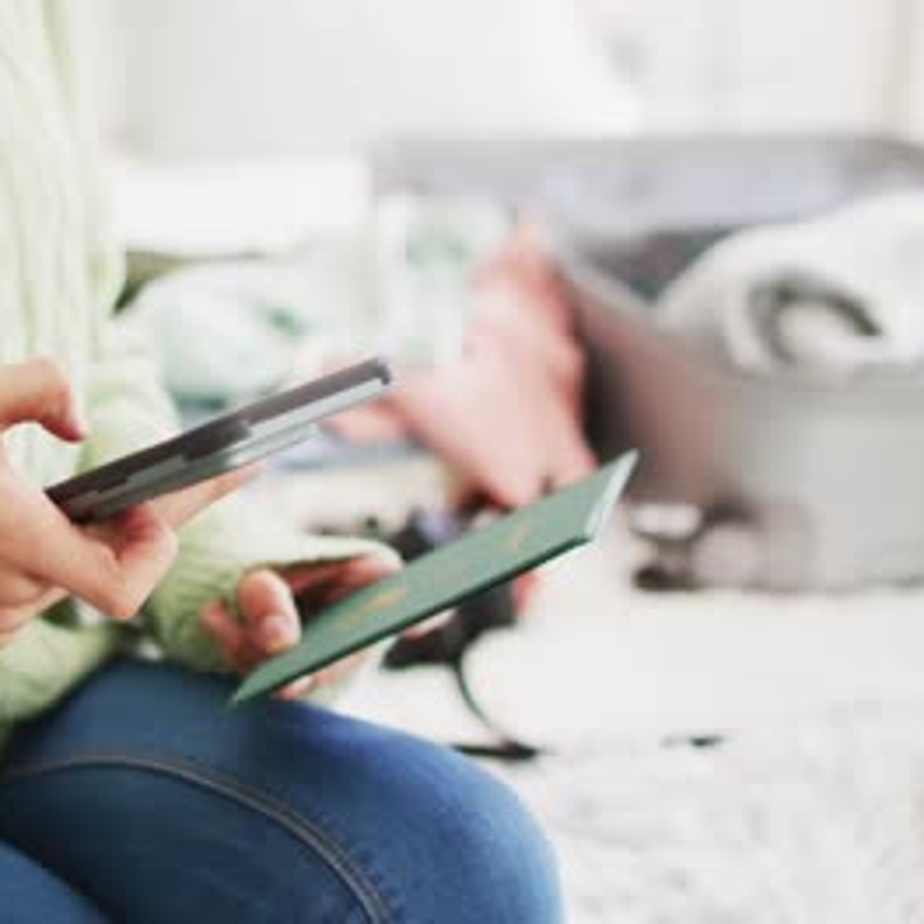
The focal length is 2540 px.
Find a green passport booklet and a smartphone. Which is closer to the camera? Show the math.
Green passport booklet: pixel (449, 575), depth ≈ 74.4 cm
Smartphone: pixel (218, 442), depth ≈ 66.7 cm
Depths: 66.7 < 74.4
Closer to the camera: smartphone
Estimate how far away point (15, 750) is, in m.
0.845
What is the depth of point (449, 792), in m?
0.770
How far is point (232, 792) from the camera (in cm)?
77.9
